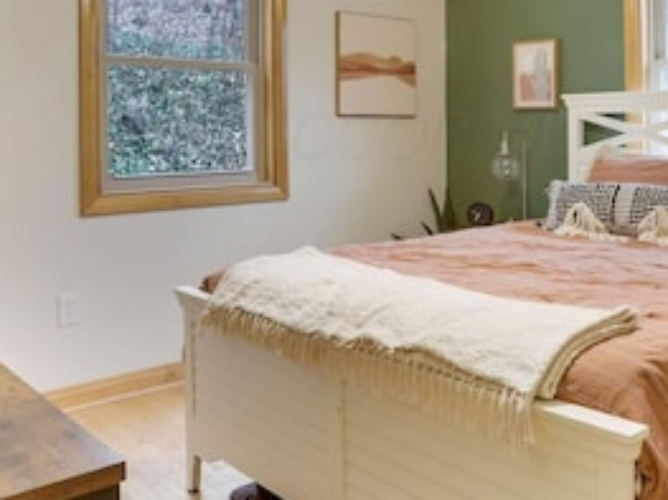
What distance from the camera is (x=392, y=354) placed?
1.86m

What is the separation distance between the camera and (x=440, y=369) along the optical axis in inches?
69.1

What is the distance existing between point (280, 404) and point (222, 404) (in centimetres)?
33

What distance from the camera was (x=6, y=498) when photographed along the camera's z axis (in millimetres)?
1046

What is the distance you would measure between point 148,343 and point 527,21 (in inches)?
100

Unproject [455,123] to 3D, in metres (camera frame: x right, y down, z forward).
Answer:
(0.75, -0.78, 4.74)

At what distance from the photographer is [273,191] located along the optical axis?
410cm

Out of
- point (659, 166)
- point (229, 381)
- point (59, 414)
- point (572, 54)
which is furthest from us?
point (572, 54)

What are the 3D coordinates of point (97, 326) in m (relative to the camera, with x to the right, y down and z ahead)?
(-0.99, 0.30, 3.67)

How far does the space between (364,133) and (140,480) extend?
7.37ft

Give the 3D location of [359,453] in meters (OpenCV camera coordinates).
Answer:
(0.08, 0.50, 2.08)

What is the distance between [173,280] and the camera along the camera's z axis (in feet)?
12.7

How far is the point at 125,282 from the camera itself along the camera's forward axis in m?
3.73

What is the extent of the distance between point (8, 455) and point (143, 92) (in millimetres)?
2854

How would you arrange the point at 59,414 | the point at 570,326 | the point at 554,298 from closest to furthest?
the point at 59,414 → the point at 570,326 → the point at 554,298

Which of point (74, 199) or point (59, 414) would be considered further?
point (74, 199)

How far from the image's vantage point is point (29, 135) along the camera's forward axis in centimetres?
341

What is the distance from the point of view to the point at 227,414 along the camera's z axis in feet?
8.43

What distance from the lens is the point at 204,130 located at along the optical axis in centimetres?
401

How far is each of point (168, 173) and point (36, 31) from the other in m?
0.88

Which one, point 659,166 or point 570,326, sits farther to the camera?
point 659,166

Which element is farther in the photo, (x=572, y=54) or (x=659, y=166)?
(x=572, y=54)

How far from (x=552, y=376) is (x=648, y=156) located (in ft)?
7.43
